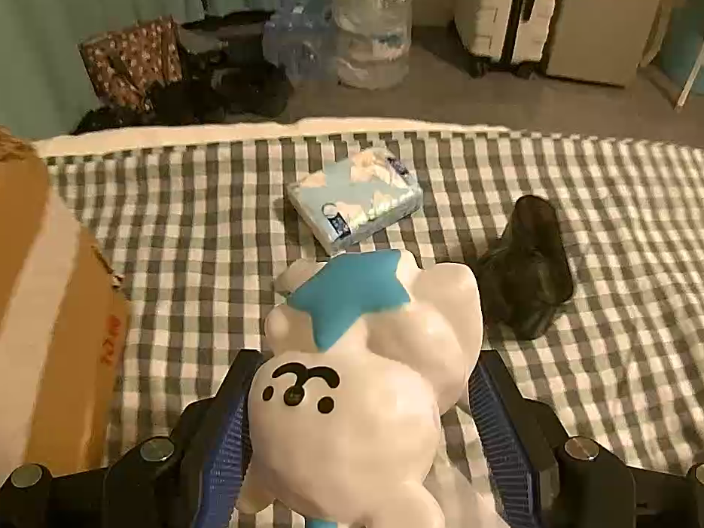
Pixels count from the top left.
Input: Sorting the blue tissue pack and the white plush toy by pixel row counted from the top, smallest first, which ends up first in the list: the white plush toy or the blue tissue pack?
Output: The blue tissue pack
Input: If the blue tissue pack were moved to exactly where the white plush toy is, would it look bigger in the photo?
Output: Yes
